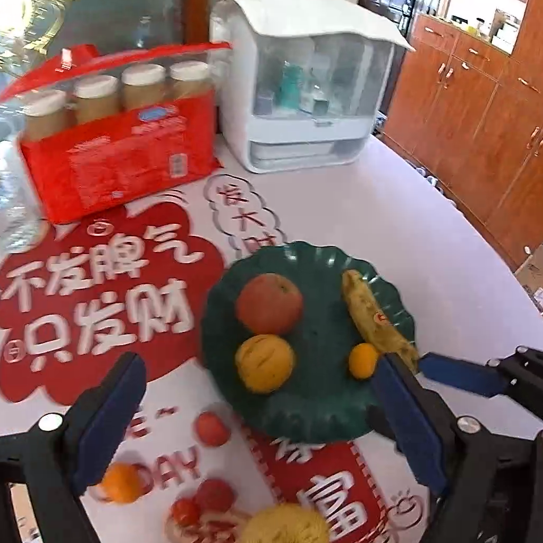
Query: Let me know the depth of the small mandarin. In cm, please.
Result: 30.5 centimeters
Query: Given the rough yellow fruit and the dark green plate, return the one closer to the camera.
Result: the rough yellow fruit
Query: Find the true width of the yellow-orange citrus. In cm, please.
Result: 5.5 centimeters
Query: Give the depth of the spotted banana relative to the camera. In cm, please.
Result: 32.9 centimeters
Query: What's the distance from my viewpoint to the red apple in cm?
Result: 30.7 centimeters
